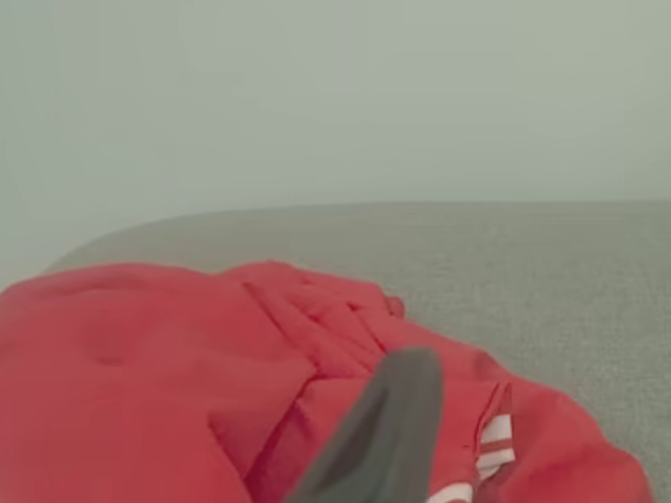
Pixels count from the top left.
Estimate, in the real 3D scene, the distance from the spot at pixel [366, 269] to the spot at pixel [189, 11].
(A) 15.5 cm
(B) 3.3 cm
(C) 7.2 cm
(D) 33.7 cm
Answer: D
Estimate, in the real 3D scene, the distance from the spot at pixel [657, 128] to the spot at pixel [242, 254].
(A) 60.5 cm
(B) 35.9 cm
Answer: B
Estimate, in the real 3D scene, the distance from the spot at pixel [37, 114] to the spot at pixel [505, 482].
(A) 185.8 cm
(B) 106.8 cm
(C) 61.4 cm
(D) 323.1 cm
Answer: C
